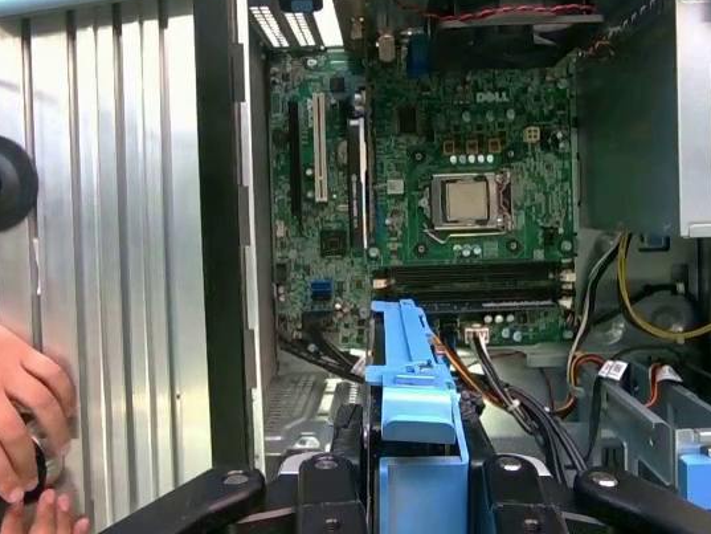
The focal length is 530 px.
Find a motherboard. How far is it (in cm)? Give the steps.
Position in the image: (424, 186)
Opposite edges: (273, 200), (574, 195)
Span in pixels = √((574 - 273)² + (200 - 195)²) = 301 px
Actual span ≈ 24.4 cm
Distance from the camera = focal length × actual span / span in pixels = 530 × 24.4 / 301 = 43.0 cm
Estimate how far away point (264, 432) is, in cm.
30.9
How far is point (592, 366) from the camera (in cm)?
39.6
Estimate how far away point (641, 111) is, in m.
0.32
